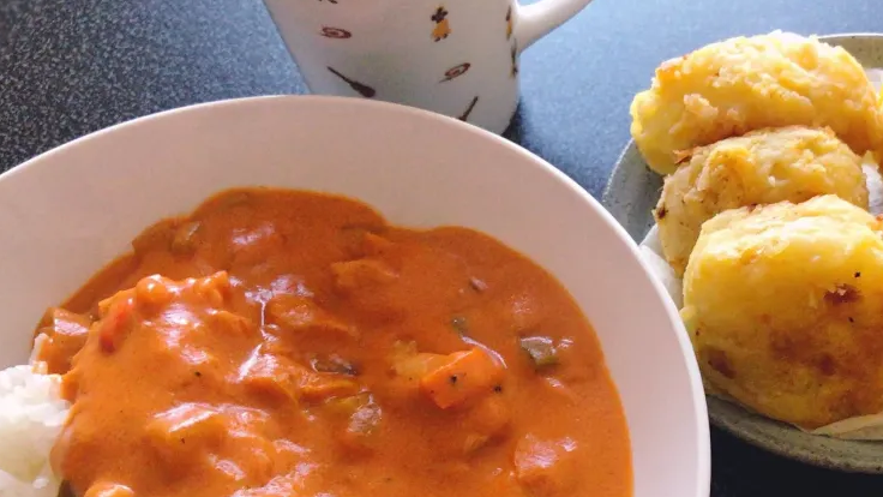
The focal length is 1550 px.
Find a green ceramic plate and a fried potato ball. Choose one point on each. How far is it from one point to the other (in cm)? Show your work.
Green ceramic plate: pixel (772, 433), depth: about 38.6 cm
Fried potato ball: pixel (752, 95), depth: about 41.2 cm
Gap across the image: about 9.0 cm
Depth gap = 41.2 - 38.6 = 2.6 cm
Distance = sqrt(gap across the image^2 + depth gap^2) = sqrt(9.0^2 + 2.6^2) = 9.4 cm
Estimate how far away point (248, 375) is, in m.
0.401
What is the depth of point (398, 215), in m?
0.435
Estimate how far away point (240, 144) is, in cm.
43.5
